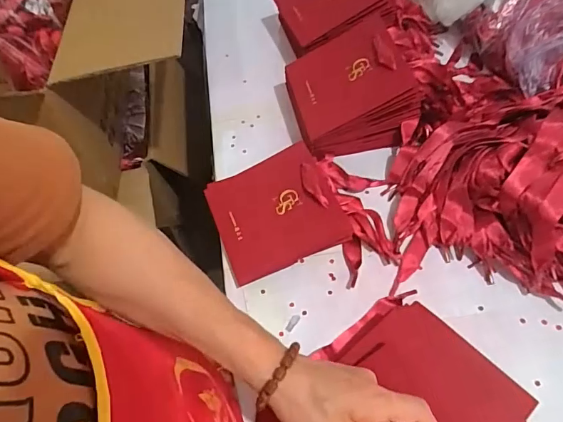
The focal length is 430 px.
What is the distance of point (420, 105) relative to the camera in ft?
1.798

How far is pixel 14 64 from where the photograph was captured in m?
0.720

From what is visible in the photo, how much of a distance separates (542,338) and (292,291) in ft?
0.839

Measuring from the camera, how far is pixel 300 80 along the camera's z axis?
1.928 feet

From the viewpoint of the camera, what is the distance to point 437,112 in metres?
0.566

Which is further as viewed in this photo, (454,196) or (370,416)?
(454,196)

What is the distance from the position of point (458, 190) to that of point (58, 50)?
0.638 metres

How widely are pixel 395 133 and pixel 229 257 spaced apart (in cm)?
27.1

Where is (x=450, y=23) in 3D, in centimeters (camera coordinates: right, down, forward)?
(26.8, -29.8, 68.8)

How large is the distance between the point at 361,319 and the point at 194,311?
0.698 feet

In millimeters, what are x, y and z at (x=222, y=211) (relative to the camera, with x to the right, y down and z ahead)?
(-71, 0, 525)

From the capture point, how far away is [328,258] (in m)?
0.495

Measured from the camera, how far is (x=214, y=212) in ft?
1.732

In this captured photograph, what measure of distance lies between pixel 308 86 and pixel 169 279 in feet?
1.194

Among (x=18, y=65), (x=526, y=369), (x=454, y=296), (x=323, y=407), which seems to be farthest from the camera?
(x=18, y=65)

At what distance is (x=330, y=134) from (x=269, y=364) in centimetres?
31.8

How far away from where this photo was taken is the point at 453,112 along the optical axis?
0.559 m

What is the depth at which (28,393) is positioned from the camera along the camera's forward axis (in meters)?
0.144

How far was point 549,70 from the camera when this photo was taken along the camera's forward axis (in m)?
0.563

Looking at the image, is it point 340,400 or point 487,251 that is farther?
point 487,251

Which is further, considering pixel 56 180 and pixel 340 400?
pixel 340 400

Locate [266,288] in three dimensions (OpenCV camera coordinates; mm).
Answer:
(-17, 85, 477)

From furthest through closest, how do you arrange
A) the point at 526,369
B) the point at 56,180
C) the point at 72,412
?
the point at 526,369 > the point at 56,180 > the point at 72,412
